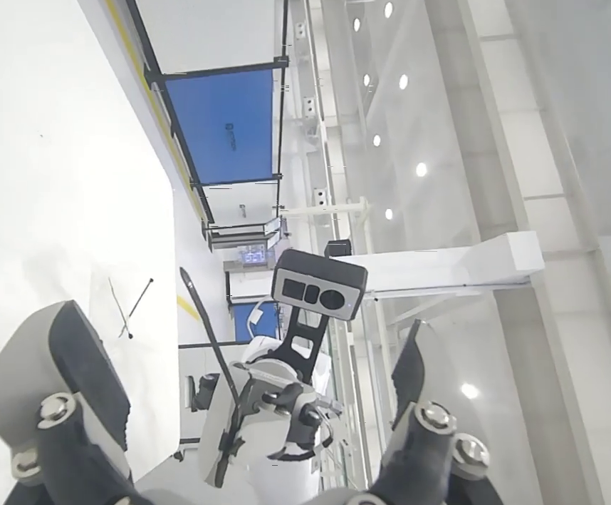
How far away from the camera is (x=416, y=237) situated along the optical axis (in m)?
4.104

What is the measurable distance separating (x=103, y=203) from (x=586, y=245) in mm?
3181

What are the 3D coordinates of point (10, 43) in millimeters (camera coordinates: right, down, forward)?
(-252, -183, 259)

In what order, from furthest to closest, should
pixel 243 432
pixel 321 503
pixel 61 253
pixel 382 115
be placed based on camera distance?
pixel 382 115 → pixel 61 253 → pixel 243 432 → pixel 321 503

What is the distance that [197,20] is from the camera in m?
2.015

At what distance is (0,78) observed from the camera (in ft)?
0.798

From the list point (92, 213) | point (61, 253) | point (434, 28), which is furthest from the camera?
point (434, 28)

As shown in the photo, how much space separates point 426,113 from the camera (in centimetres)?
405.8

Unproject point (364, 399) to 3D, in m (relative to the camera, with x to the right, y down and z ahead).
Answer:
(0.878, 2.184, 4.881)

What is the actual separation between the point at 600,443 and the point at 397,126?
11.811 ft

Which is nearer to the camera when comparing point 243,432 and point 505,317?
point 243,432

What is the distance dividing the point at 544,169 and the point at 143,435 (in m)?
3.288

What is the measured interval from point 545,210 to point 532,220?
148 mm

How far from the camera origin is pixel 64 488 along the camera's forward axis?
0.052 m

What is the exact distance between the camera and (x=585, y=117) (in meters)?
2.770

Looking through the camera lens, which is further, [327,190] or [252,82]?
[327,190]

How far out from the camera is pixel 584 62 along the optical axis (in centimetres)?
278.6

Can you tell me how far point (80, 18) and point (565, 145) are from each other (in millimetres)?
3342

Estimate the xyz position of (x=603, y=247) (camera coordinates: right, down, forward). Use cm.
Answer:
(202.4, -2.0, 259.5)

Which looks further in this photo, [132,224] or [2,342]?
[132,224]

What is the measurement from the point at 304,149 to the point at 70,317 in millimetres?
5143

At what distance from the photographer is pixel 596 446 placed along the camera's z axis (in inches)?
83.91

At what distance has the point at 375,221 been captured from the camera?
15.666 feet
